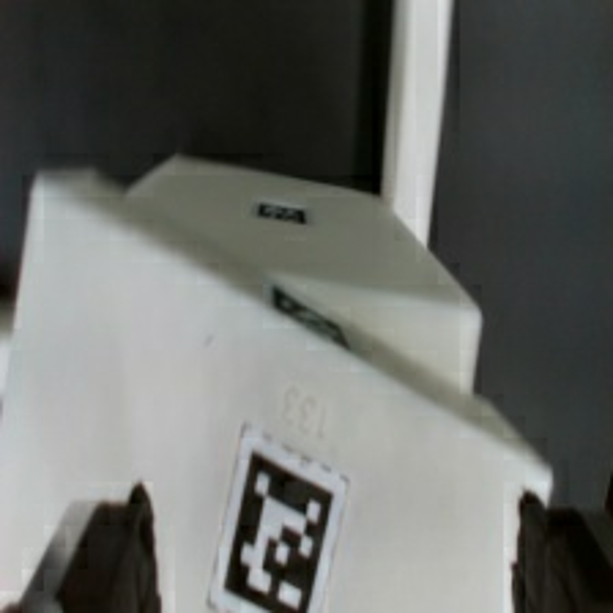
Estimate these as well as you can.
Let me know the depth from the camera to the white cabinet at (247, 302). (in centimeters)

9.6 centimeters from the camera.

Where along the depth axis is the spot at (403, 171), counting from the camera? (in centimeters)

Approximately 23.1 centimeters.

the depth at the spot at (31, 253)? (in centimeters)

About 9.1 centimeters from the camera.

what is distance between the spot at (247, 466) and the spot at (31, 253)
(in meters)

My estimate is 0.053 meters.

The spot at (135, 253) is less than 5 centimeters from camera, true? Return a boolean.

False

